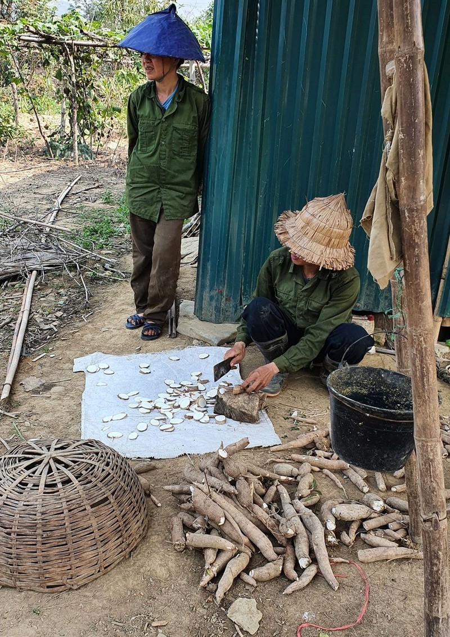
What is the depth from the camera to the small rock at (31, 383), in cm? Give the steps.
Edges: (23, 389), (44, 381)
Actual size across the line of sight ≈ 17.0 cm
Apparent size = √((44 − 23)² + (389 − 381)²) = 22 px
Focal length ≈ 520 px
Distance from the camera = focal length × actual size ÷ apparent size = 520 × 17.0 ÷ 22 = 401.8 cm
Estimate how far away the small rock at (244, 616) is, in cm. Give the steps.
Edges: (252, 598), (252, 635)
Actual size across the line of sight ≈ 15.0 cm
Apparent size = 635 − 598 = 37 px
Distance from the camera = focal length × actual size ÷ apparent size = 520 × 15.0 ÷ 37 = 210.8 cm
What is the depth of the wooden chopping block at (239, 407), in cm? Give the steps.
Edges: (215, 397), (264, 406)
Actual size across the line of sight ≈ 32.5 cm
Apparent size = √((264 − 215)² + (406 − 397)²) = 50 px
Distance from the camera = focal length × actual size ÷ apparent size = 520 × 32.5 ÷ 50 = 338.0 cm
